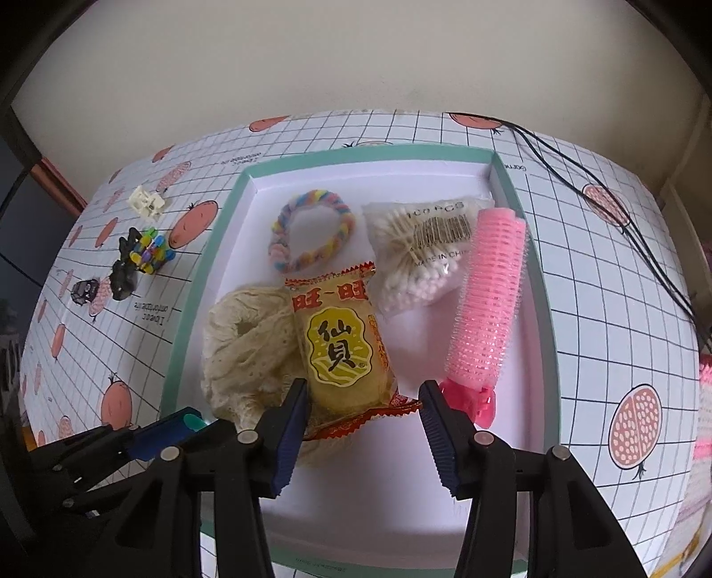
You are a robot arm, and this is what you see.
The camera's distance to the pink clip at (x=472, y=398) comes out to 11.1cm.
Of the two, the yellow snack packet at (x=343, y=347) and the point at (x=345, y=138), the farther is the point at (x=345, y=138).
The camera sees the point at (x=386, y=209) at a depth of 18.3cm.
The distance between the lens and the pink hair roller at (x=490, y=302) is 11.2cm.
